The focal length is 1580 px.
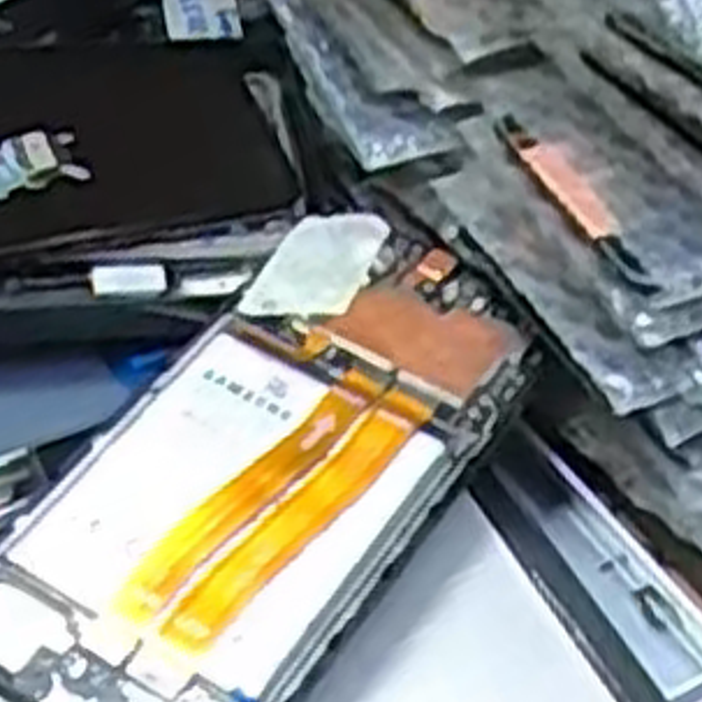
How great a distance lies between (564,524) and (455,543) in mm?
43

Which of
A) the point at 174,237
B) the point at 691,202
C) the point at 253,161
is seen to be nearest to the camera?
the point at 691,202

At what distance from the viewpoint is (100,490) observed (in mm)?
340

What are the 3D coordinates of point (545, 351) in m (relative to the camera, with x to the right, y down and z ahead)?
(0.045, 0.000, 0.376)

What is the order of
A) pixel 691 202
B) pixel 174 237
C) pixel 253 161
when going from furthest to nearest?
pixel 253 161, pixel 174 237, pixel 691 202

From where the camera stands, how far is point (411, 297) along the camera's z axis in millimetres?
387

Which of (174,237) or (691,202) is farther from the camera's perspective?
(174,237)

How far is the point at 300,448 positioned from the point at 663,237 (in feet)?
0.29

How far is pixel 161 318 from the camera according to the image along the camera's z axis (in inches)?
15.69

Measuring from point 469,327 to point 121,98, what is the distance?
13.8 cm

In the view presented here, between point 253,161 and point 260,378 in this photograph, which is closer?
point 260,378

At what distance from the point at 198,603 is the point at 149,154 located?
18.4 cm

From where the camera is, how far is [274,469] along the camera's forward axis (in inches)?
13.59

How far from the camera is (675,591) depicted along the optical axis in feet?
1.24

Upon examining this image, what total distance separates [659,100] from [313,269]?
0.10m

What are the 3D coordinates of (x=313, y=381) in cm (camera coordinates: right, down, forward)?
(-0.9, 0.7, 36.7)

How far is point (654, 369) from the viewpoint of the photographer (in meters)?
0.35

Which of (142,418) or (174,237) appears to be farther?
(174,237)

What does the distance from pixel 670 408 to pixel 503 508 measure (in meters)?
0.04

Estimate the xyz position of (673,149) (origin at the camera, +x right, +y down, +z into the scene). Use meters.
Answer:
(0.069, -0.043, 0.350)

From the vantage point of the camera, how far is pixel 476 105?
1.271ft

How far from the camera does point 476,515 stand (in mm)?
360

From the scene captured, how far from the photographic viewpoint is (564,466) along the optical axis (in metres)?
0.39
